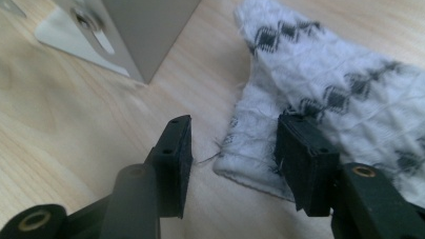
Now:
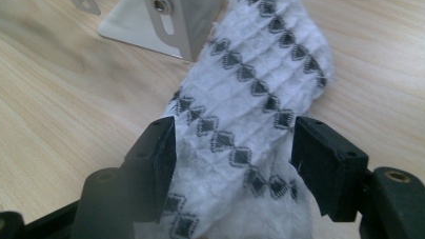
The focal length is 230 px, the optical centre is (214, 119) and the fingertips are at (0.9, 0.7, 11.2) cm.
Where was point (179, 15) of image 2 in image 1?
[114, 33]
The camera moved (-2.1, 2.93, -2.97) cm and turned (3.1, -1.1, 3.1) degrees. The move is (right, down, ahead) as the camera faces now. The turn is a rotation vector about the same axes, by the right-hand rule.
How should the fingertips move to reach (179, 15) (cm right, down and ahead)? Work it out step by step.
Same point in image 1: (114, 33)
Lens distortion: small
Without the rotation = (114, 33) rotated by (-3.1, 1.1, -3.1) degrees = (117, 53)
Disparity in x = 117 - 179 = -62 px
Pixels from centre = 117 - 214 = -97 px
Depth = (focal length × move right - pixels from centre × move ahead) / disparity = (230 × (-2.1) - (-97) × (-2.97)) / (-62) = (-483 - 288.09) / (-62) = -771.09 / (-62) = 12.4 cm
Right of the camera = (x - centre x) × depth / focal length = (179 - 214) × 12.4 / 230 = -1.9 cm
Down from the camera = (y - centre y) × depth / focal length = (15 - 119) × 12.4 / 230 = -5.6 cm
Offset = (right, down, depth) - fingertips = (-1.9, -5.6, 12.4) - (0.9, 0.7, 11.2) = (-2.8, -6.3, 1.2) cm
Would the fingertips close on that exact spot? no
